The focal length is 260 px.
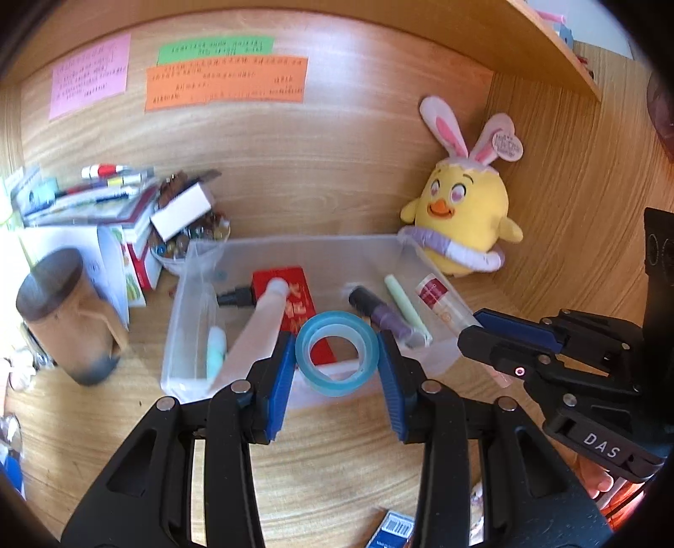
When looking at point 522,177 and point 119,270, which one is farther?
point 522,177

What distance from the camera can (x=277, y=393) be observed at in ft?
0.26

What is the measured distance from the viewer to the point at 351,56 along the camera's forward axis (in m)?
0.25

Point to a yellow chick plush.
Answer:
(464, 224)

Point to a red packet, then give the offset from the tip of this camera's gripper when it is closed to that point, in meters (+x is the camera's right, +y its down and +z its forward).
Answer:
[295,304], offset (-0.039, -0.005, 0.113)

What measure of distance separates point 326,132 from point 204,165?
170 millimetres

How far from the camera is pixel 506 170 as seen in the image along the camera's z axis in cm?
33.3

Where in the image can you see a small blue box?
(392,533)

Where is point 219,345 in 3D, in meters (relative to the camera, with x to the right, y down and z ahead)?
(-0.106, 0.066, 0.211)

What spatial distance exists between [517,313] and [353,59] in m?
0.44

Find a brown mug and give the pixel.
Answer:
(68, 316)

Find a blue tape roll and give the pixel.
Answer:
(336, 352)

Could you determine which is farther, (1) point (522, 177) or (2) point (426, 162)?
(2) point (426, 162)

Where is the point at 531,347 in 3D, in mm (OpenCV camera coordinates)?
(93, 36, 95)

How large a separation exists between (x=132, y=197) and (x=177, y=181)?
61 millimetres

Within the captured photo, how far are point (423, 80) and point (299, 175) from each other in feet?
0.79

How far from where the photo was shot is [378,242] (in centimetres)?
30.3

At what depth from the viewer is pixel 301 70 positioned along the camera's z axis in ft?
0.82

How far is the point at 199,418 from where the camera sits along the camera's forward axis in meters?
0.07

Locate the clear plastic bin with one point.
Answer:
[185,321]

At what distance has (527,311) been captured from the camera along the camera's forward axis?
0.33m

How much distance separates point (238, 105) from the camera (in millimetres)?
255

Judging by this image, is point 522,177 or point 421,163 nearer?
point 522,177
